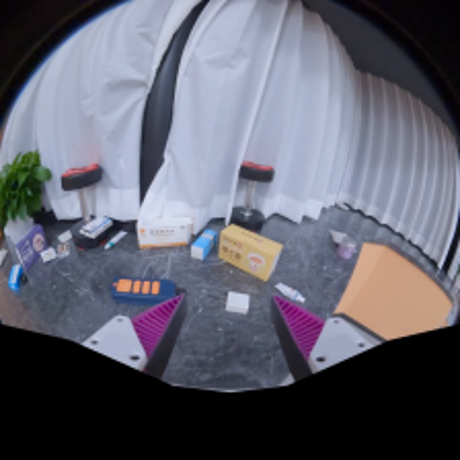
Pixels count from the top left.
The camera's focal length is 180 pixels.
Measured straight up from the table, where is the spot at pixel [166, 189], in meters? About 0.18 meters.
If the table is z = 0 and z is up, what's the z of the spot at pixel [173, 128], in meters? About 0.38 meters.
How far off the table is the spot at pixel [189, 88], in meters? About 0.51 meters.
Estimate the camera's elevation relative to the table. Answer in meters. About 0.36 meters.
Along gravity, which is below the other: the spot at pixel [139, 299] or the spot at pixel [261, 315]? The spot at pixel [261, 315].
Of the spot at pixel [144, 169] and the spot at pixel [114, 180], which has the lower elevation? The spot at pixel [114, 180].
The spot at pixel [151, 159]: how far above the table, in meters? About 0.28 meters.
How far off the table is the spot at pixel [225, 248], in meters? About 0.05 meters.
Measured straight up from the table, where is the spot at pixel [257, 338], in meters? About 0.00 meters.
